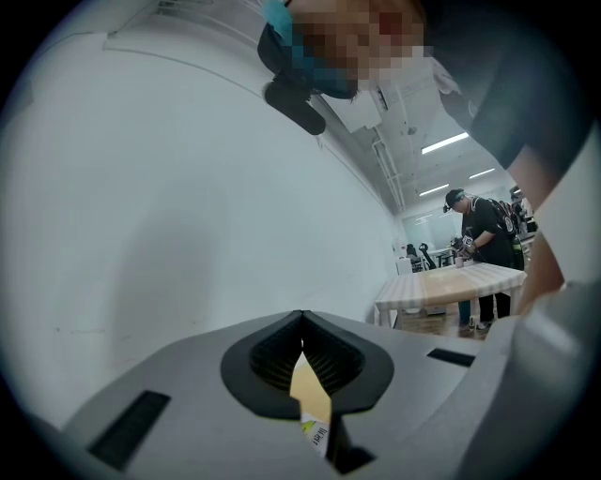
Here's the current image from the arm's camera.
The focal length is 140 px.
How far does the camera sit from the point at column 255, row 271? Answer in a sentence.
=> I'd estimate 41.0 centimetres.
Tell me the distance from the viewpoint to the point at column 293, row 132. Answer in a sentence.
=> The depth is 82.1 centimetres.
please estimate depth for the point at column 198, row 286
Tell me briefly.
=> Looks like 28.7 centimetres.
How far from the camera would you say the point at column 336, row 191 is? Tell me briefly.
=> Looks like 105.1 centimetres.
What is the distance between the camera and the point at column 220, row 307? Tell me briefly.
=> Around 30.8 centimetres.
